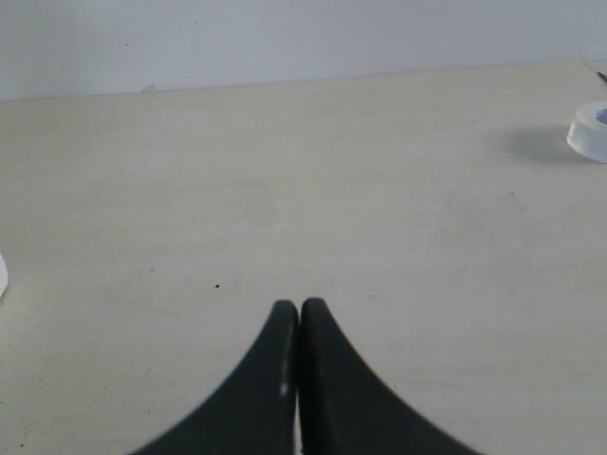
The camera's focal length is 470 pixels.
What's the depth to the spot at pixel (562,358) in mm? -> about 291 mm
Depth estimate for the spot at pixel (474,384), please. Report lengths in mm. -> about 282 mm
camera to the spot at pixel (447,134) distance pls
Report lengths in mm. -> about 519 mm
If you stretched a string from the spot at pixel (56,22) straight to the spot at pixel (41,407), how long would it be in mm? -> about 518 mm
Depth reading at the spot at pixel (598,350) in mm? -> about 294 mm
Can you tell if the spot at pixel (56,22) is more than 290 mm away from the camera? -> yes
In this picture, how far from the camera is the spot at pixel (351,350) in mm? -> about 92 mm
Tell me the distance between the camera and the spot at pixel (41,407). Report lengths in mm. -> about 292 mm
